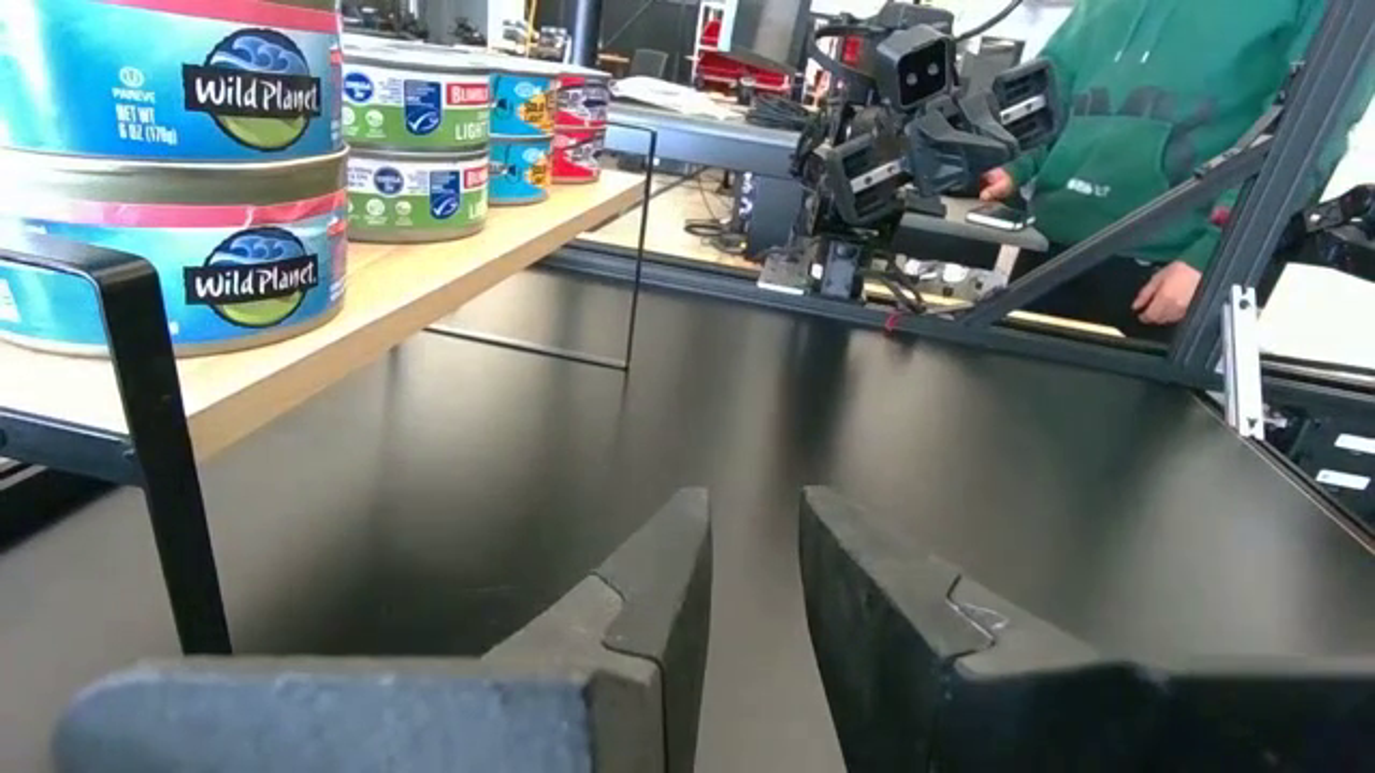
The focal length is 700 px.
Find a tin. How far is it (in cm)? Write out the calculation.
Pixel: (417, 192)
Endpoints: (418, 155), (418, 241)
Span in pixels = 241 − 155 = 86 px
Real span ≈ 3.2 cm
Depth = focal length × real span ÷ span in pixels = 700 × 3.2 ÷ 86 = 26.0 cm
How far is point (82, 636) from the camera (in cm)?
27.2
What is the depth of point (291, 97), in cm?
15.8
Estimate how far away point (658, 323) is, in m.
0.691
